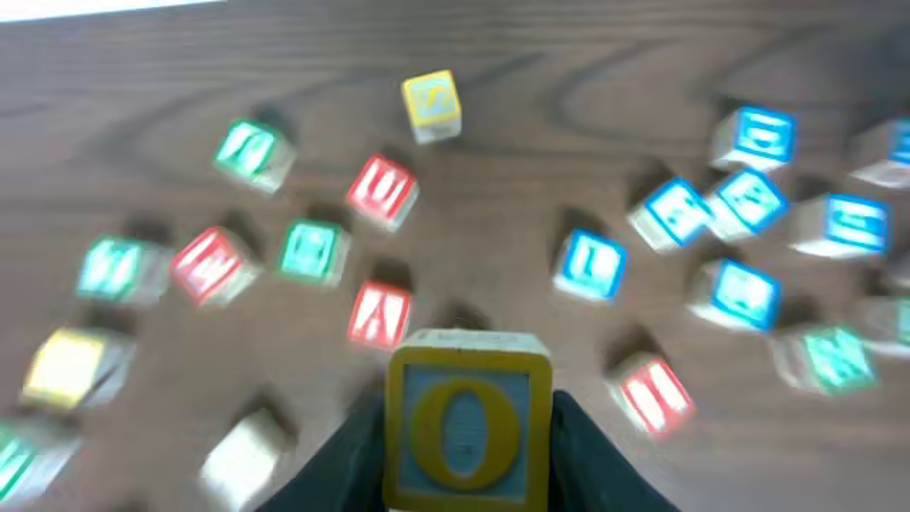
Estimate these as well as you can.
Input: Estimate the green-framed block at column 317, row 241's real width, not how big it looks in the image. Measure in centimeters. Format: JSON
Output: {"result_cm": 3.4}
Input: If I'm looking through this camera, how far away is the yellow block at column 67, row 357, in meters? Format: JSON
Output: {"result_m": 0.254}
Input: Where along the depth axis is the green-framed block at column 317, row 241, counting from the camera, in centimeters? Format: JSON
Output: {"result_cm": 26.5}
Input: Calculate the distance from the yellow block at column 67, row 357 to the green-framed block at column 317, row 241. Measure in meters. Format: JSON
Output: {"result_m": 0.152}
